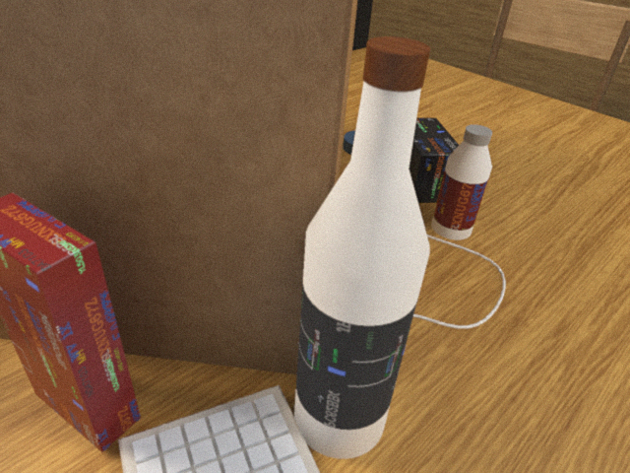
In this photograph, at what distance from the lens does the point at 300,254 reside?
0.359m

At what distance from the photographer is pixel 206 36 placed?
0.273 m

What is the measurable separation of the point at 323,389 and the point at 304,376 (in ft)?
0.062

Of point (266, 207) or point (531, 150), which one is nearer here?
point (266, 207)

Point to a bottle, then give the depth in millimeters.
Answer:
(364, 264), 268 millimeters

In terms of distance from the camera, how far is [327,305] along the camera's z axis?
29.2 centimetres

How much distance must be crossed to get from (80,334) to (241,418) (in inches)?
5.66

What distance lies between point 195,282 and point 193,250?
3.2 cm

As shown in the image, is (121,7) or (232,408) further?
(232,408)

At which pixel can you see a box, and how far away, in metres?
(64,322), 0.293 metres

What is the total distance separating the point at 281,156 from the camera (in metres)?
0.313

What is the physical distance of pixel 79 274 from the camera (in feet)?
0.946

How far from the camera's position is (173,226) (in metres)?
0.355

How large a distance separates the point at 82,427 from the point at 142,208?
17.4 cm

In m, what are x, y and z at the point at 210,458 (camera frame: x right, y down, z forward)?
(-0.077, 0.162, 0.357)

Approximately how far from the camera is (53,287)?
0.908 feet

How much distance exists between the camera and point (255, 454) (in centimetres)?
36.1

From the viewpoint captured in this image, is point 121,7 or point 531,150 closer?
point 121,7

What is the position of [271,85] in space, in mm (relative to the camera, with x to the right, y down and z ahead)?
(-26, -88, 286)
